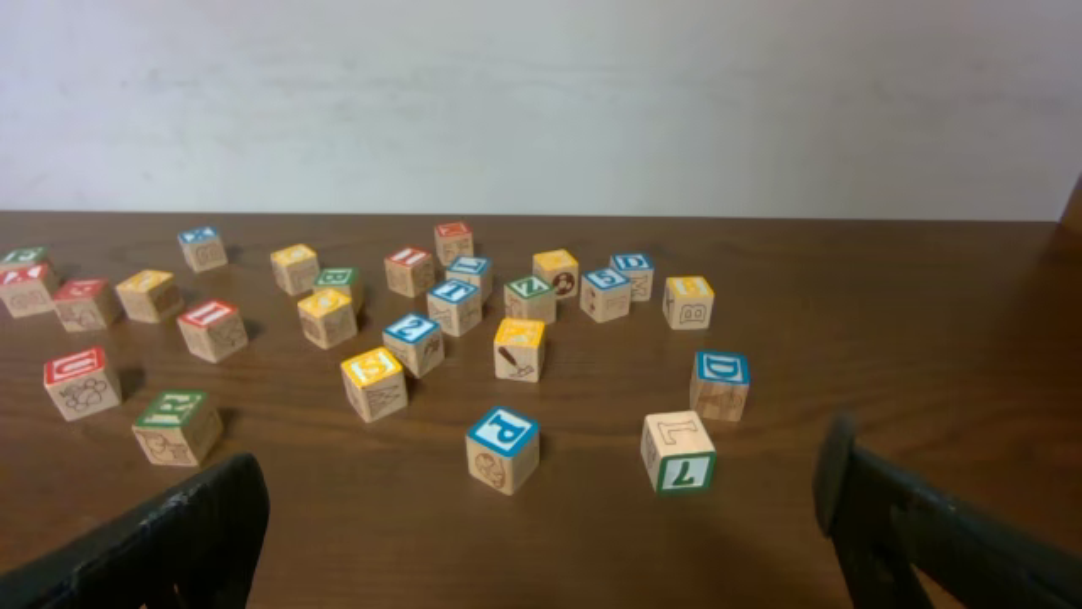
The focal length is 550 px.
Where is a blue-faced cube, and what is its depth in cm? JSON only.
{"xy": [504, 433], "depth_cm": 29.0}
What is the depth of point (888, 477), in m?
0.078
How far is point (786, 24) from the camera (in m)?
0.511
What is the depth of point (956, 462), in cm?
31.1
